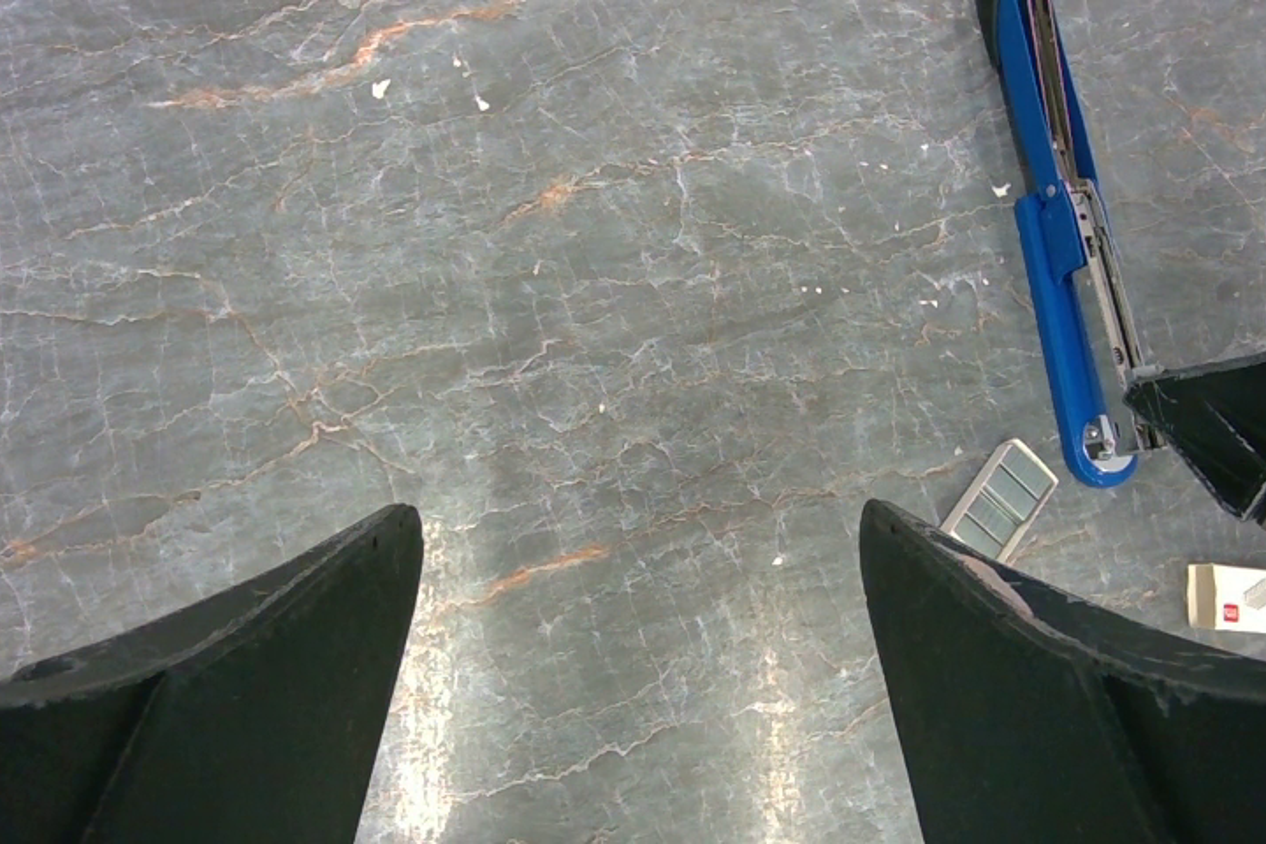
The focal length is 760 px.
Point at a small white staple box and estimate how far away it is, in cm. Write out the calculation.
Pixel: (1242, 598)
Opposite edges: (1248, 631), (1254, 569)
Span in the image = √((1254 − 1248)² + (631 − 569)²) = 62 px
Physical span ≈ 2.9 cm
Distance = focal length × physical span ÷ span in the image = 760 × 2.9 ÷ 62 = 35.5 cm
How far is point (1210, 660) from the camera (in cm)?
7.5
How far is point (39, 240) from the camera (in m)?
0.324
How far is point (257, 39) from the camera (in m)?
0.351
